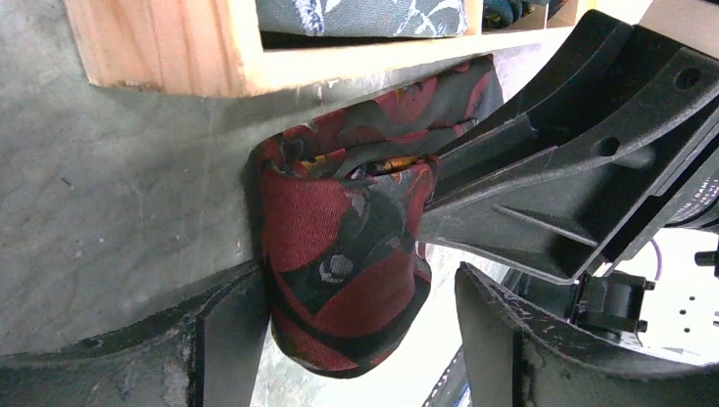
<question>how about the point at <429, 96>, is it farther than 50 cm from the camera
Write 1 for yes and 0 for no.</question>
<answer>0</answer>
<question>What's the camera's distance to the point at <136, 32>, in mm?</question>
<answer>That's 81 mm.</answer>
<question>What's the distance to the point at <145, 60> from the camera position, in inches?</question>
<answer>The point at <145, 60> sits about 3.2 in away.</answer>
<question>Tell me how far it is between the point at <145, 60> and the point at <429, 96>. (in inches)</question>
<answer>My estimate is 6.6 in.</answer>
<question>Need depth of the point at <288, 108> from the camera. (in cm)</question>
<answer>It's about 15.1 cm away.</answer>
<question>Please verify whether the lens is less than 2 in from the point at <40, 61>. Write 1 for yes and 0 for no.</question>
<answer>0</answer>
